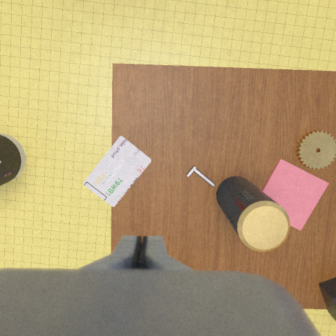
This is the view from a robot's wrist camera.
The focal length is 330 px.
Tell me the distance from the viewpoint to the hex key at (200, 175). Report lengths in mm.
About 449 mm.
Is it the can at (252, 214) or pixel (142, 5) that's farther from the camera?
Pixel (142, 5).
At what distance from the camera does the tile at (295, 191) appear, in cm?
About 45.7 cm.
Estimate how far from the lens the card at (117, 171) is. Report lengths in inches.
About 17.7 in.
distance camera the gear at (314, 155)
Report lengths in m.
About 0.444 m.
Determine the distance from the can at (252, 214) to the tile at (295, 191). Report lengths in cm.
About 16.0 cm.
